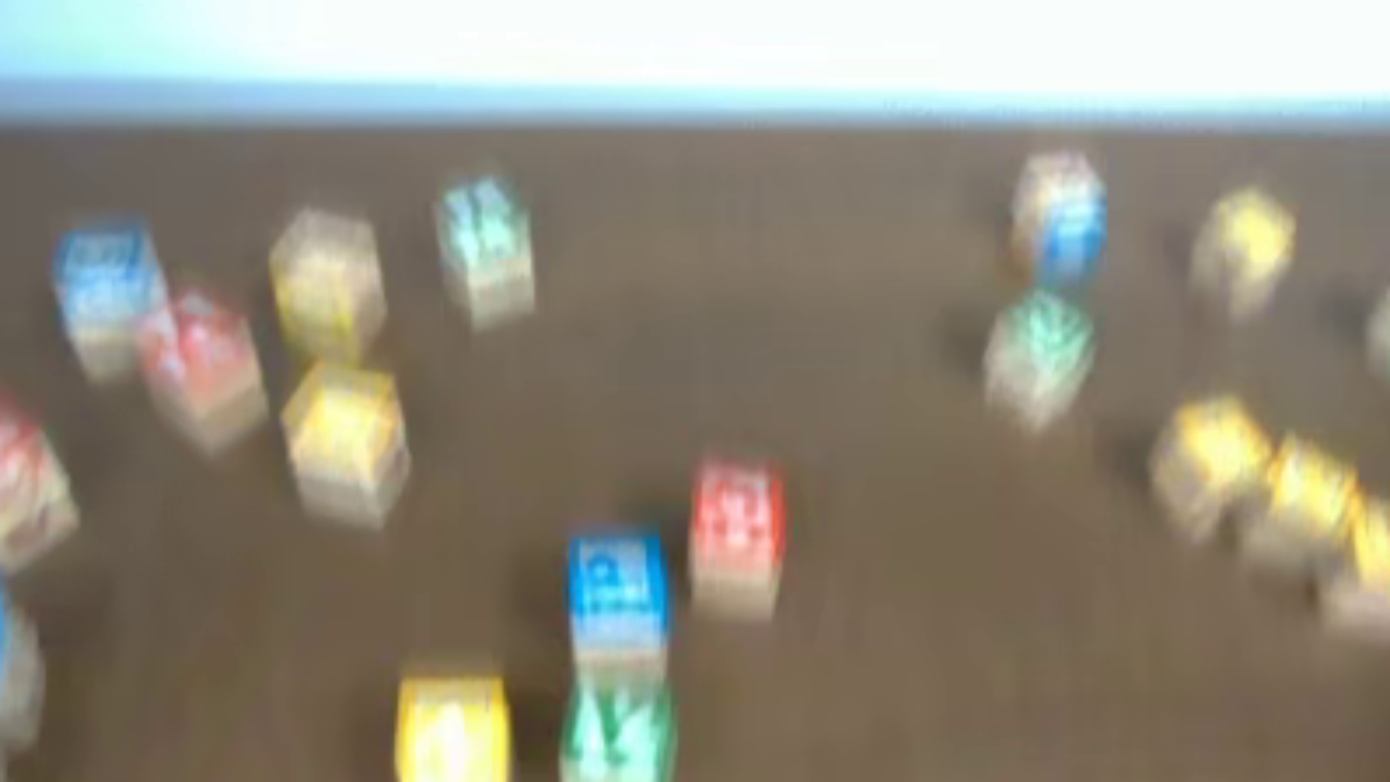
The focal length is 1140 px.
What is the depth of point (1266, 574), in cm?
44.9
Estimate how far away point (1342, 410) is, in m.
0.512
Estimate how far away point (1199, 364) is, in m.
0.519
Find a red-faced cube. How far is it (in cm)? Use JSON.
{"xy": [738, 553], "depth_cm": 38.9}
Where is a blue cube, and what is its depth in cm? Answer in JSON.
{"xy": [619, 588], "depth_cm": 37.2}
